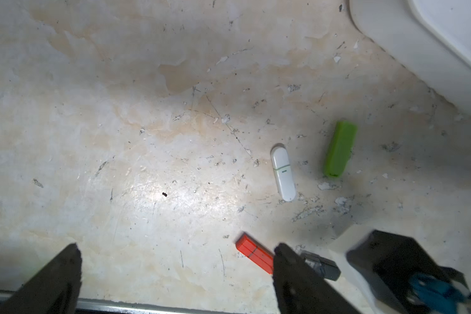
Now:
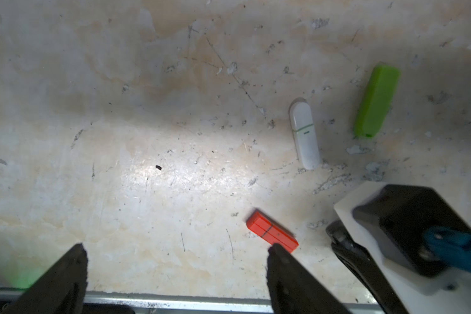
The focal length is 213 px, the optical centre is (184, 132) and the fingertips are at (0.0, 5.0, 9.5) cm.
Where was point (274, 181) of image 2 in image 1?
[259, 209]
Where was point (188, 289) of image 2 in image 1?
[185, 302]
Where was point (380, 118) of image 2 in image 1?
[344, 162]
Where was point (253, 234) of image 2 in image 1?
[241, 255]
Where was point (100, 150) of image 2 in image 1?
[118, 178]
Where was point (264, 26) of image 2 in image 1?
[251, 88]
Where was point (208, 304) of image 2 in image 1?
out of view
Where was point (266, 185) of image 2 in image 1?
[252, 212]
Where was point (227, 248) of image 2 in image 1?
[219, 265]
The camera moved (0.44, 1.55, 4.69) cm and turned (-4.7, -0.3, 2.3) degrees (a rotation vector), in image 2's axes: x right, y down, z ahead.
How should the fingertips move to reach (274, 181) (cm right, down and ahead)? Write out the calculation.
In image 1: (259, 209)
Lens distortion: small
Corrected for the turn = (259, 209) rotated by (4.7, 0.3, -2.3) degrees = (261, 187)
Shift in x = 261 - 274 = -13 px
Pixels from centre = 261 - 184 = 77 px
Depth = (focal length * move right - pixels from centre * move ahead) / shift = (213 * 0.44 - 77 * 4.69) / (-13) = (93.72 - 361.13) / (-13) = -267.41 / (-13) = 20.6 cm
Right of the camera: about 8.7 cm
Down from the camera: about 4.3 cm
Offset = (right, down, depth) - fingertips = (8.7, 4.3, 20.6) - (0.0, 5.0, 9.5) = (8.7, -0.7, 11.1) cm
Would the fingertips close on that exact spot? no
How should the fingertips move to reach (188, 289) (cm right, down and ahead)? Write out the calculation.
In image 1: (185, 302)
Lens distortion: small, but non-square pixels can throw off triangulation
Estimated depth: about 21.5 cm
Right of the camera: about 0.5 cm
Down from the camera: about 14.8 cm
Offset = (right, down, depth) - fingertips = (0.5, 14.8, 21.5) - (0.0, 5.0, 9.5) = (0.5, 9.8, 12.0) cm
Would the fingertips close on that exact spot? no
